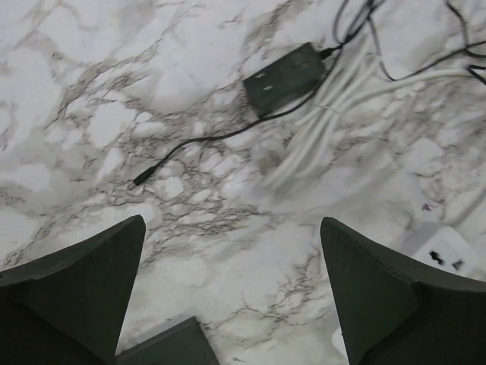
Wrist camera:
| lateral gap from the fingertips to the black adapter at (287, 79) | right: 45 mm |
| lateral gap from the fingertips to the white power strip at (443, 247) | right: 193 mm |
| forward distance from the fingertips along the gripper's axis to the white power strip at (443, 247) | 53 mm |
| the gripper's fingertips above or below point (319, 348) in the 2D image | above |
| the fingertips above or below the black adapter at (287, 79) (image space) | below |
